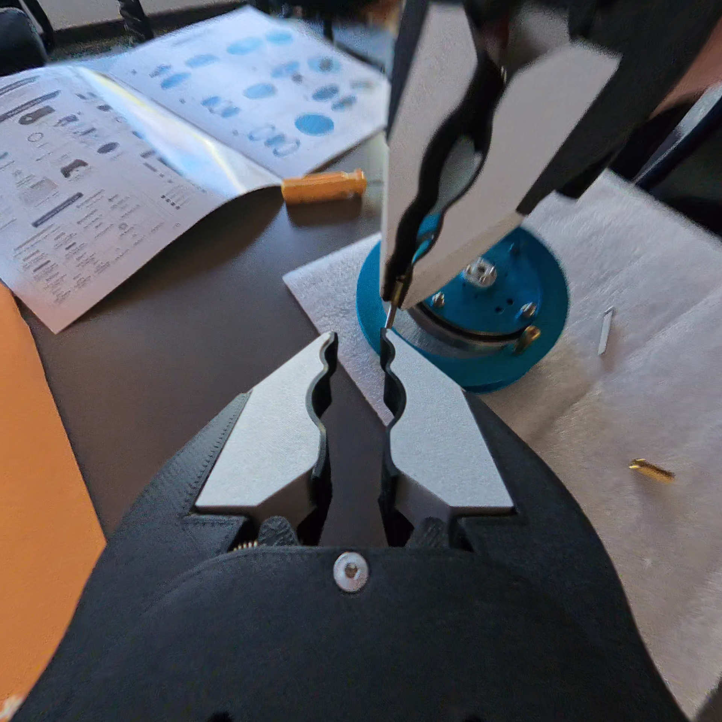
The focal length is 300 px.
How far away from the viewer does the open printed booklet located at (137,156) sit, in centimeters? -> Around 25 cm.
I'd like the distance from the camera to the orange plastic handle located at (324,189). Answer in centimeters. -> It's roughly 25 cm from the lens.
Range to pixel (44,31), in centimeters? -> 107 cm or so.
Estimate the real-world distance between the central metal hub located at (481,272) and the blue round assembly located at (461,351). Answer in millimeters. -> It comes to 51 mm.
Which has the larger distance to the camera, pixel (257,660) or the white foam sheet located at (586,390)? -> That would be the white foam sheet located at (586,390).
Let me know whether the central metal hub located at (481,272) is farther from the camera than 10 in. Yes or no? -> no
